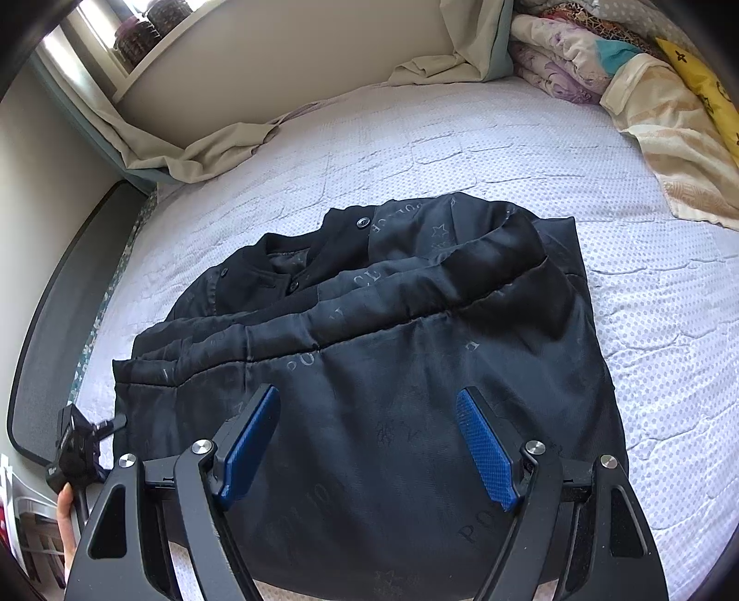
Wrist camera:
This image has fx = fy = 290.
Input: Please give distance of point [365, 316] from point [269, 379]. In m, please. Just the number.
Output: 0.079
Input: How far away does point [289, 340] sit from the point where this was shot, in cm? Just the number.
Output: 18.8
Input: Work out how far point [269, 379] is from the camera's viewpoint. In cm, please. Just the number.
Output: 18.3
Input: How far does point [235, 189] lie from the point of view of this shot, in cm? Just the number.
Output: 54.9
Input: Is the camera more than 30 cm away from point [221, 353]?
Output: no
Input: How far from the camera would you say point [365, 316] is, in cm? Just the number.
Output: 17.7
